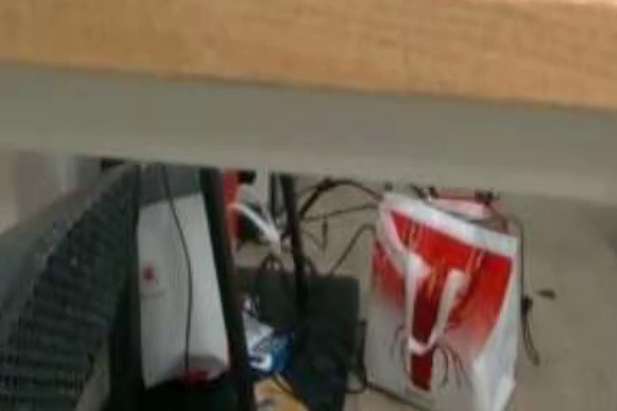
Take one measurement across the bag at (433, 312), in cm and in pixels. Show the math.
Actual size ≈ 29.9 cm
Opposite edges: (370, 307), (518, 321)
Apparent size = √((518 - 370)² + (321 - 307)²) = 149 px
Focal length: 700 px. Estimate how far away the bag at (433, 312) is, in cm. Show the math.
Depth = focal length × actual size / apparent size = 700 × 29.9 / 149 = 140.5 cm
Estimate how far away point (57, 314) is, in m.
0.09
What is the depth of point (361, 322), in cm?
154.9
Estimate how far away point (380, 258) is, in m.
1.43
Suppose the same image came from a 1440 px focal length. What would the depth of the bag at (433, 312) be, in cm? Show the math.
Depth = focal length × actual size / apparent size = 1440 × 29.9 / 149 = 289.0 cm
